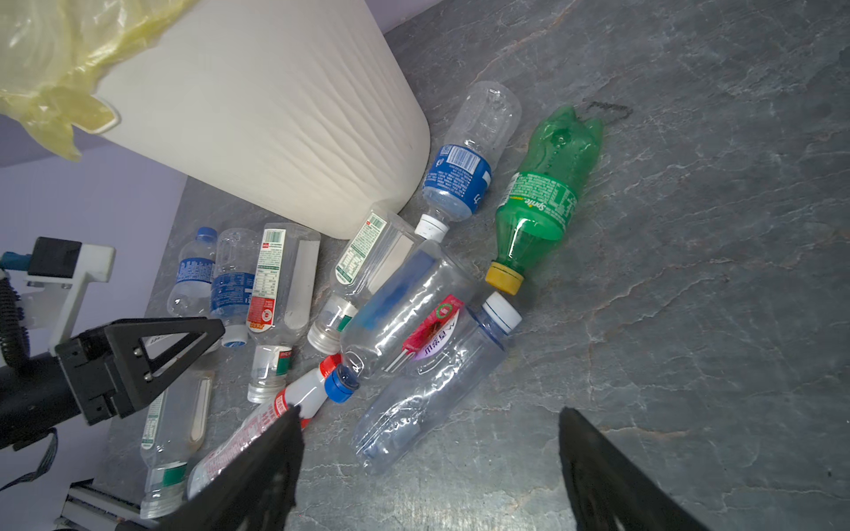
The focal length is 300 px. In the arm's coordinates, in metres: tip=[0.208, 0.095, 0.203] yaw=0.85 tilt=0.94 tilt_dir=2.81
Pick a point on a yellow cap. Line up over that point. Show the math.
Yellow cap: pixel (503, 277)
Going straight down, the gripper lands at: (530, 396)
Gap right in the picture ~ -0.003 m
Gap up in the picture ~ 0.089 m
Picture right, in the arm's axes = (cos(yaw), sin(yaw)) = (cos(0.85), sin(0.85)) = (0.660, 0.751)
Picture up, in the arm's axes = (-sin(yaw), cos(yaw)) = (-0.751, 0.660)
Move = gap right * picture right + gap up * picture up = -0.003 * (0.660, 0.751) + 0.089 * (-0.751, 0.660) = (-0.069, 0.056) m
New position = tip + move = (0.208, 0.095) + (-0.069, 0.056) = (0.139, 0.151) m
Distance to move = sqrt((-0.069)**2 + 0.056**2) = 0.089 m
Lined up to begin with (within 0.02 m)? 0.089 >= 0.02, so no
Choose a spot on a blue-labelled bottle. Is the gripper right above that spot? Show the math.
Blue-labelled bottle: pixel (456, 185)
Going straight down, the gripper lands at: (530, 396)
Gap right in the picture ~ -0.037 m
Gap up in the picture ~ 0.177 m
Picture right, in the arm's axes = (cos(yaw), sin(yaw)) = (cos(0.85), sin(0.85)) = (0.660, 0.751)
Picture up, in the arm's axes = (-sin(yaw), cos(yaw)) = (-0.751, 0.660)
Move = gap right * picture right + gap up * picture up = -0.037 * (0.660, 0.751) + 0.177 * (-0.751, 0.660) = (-0.157, 0.089) m
New position = tip + move = (0.208, 0.095) + (-0.157, 0.089) = (0.051, 0.184) m
Distance to move = sqrt((-0.157)**2 + 0.089**2) = 0.180 m
Lined up (within 0.02 m)? 0.180 >= 0.02, so no
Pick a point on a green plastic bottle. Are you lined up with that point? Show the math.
Green plastic bottle: pixel (547, 185)
Going straight down, the gripper lands at: (530, 396)
Gap right in the picture ~ 0.043 m
Gap up in the picture ~ 0.151 m
Picture right, in the arm's axes = (cos(yaw), sin(yaw)) = (cos(0.85), sin(0.85)) = (0.660, 0.751)
Picture up, in the arm's axes = (-sin(yaw), cos(yaw)) = (-0.751, 0.660)
Move = gap right * picture right + gap up * picture up = 0.043 * (0.660, 0.751) + 0.151 * (-0.751, 0.660) = (-0.085, 0.132) m
New position = tip + move = (0.208, 0.095) + (-0.085, 0.132) = (0.123, 0.227) m
Distance to move = sqrt((-0.085)**2 + 0.132**2) = 0.157 m
Lined up (within 0.02 m)? 0.157 >= 0.02, so no
